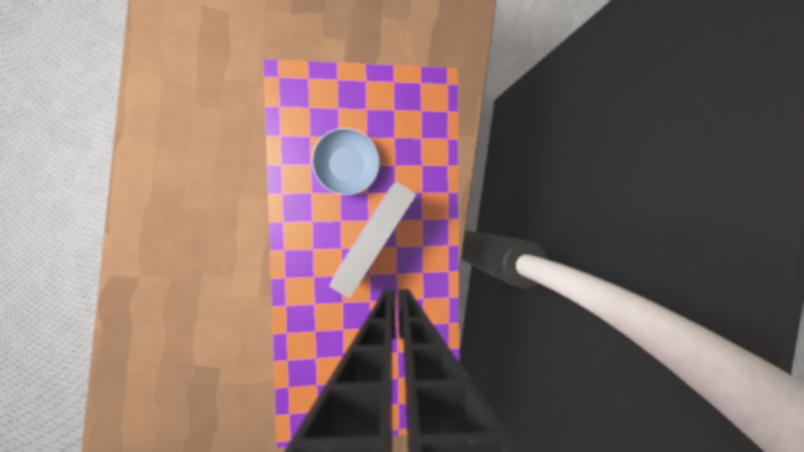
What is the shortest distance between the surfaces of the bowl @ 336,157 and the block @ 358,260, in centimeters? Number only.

3.1

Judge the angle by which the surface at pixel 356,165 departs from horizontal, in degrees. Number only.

0

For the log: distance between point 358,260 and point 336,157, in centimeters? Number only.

19.8

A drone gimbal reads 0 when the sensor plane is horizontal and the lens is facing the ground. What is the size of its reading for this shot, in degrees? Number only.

8

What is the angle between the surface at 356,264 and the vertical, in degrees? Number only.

90

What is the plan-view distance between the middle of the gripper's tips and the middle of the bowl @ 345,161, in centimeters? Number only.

12.9

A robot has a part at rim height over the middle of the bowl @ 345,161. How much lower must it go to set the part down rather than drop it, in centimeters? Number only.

2.9

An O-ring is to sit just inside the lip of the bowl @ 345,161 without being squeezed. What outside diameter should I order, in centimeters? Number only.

10.5

